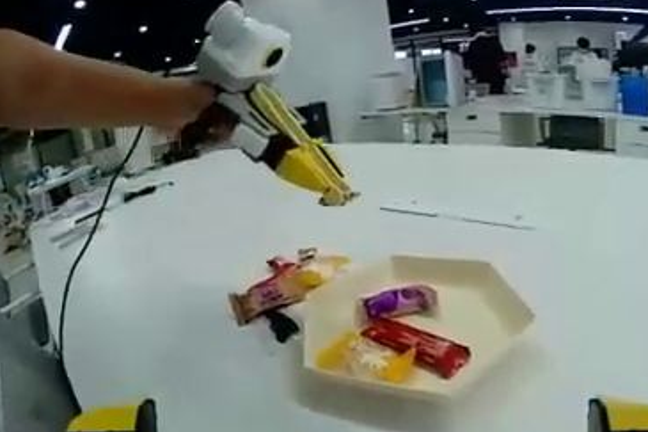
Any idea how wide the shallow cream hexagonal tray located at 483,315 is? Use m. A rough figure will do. About 0.20 metres.
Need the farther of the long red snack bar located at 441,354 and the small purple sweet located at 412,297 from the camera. The small purple sweet.
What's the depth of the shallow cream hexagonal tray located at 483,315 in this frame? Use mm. About 354 millimetres.
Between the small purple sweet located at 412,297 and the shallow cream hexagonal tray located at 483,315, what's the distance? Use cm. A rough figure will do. About 7 centimetres.
